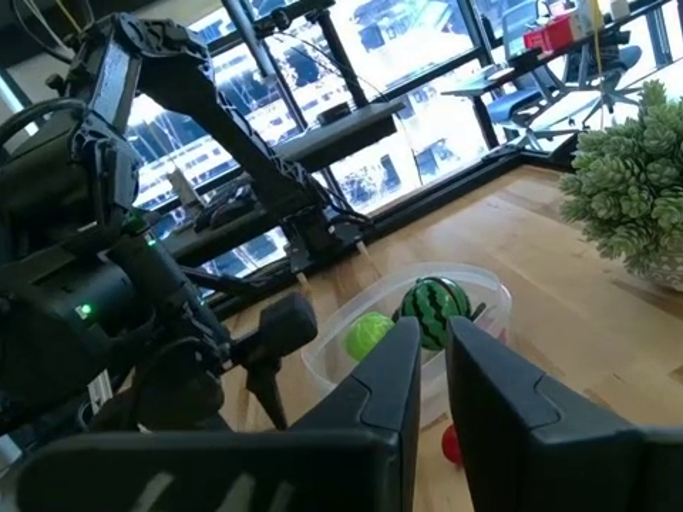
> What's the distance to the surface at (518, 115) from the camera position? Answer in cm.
288.3 cm from the camera.
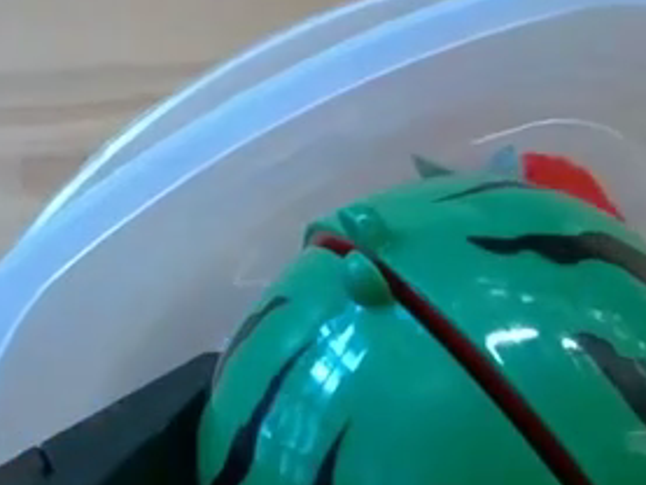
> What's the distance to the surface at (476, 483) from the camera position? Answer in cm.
6.6 cm from the camera.
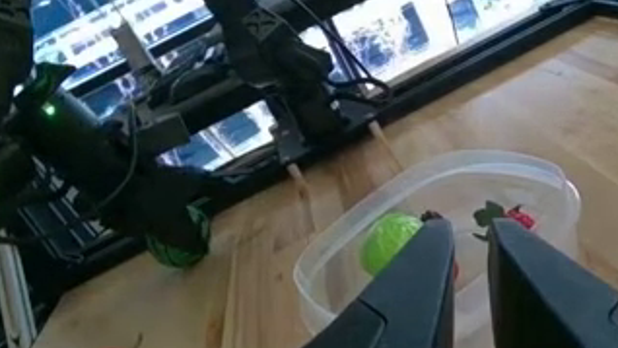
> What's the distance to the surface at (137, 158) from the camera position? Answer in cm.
61.4 cm from the camera.
